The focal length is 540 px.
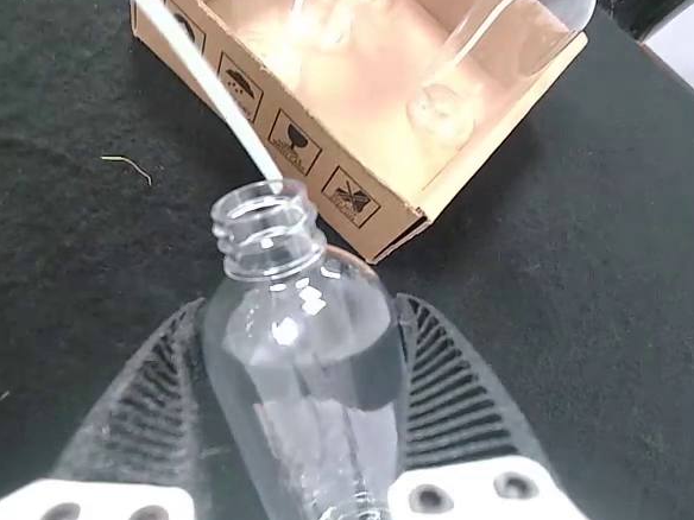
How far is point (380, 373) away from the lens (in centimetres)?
12.8

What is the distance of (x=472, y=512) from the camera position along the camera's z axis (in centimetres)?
8.0

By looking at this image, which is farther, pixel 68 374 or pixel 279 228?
pixel 68 374

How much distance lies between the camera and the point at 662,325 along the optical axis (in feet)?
0.936

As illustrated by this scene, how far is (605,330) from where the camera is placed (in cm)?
27.1

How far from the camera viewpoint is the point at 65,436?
0.587ft

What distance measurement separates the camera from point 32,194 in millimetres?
201

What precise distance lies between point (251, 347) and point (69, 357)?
100mm

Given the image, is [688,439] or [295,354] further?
[688,439]

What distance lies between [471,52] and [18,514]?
0.953ft

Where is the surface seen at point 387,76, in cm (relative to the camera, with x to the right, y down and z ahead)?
(2.1, -9.5, 27.9)

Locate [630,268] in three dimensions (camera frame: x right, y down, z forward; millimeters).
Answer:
(150, 5, 292)

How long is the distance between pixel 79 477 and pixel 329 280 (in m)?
0.064

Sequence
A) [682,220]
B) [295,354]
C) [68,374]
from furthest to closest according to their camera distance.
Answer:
[682,220] → [68,374] → [295,354]

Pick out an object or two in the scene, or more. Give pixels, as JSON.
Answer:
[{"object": "clear plastic bottle", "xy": [304, 371]}]

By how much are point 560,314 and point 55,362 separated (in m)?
0.219

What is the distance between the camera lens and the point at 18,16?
224 millimetres

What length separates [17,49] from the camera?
219 mm
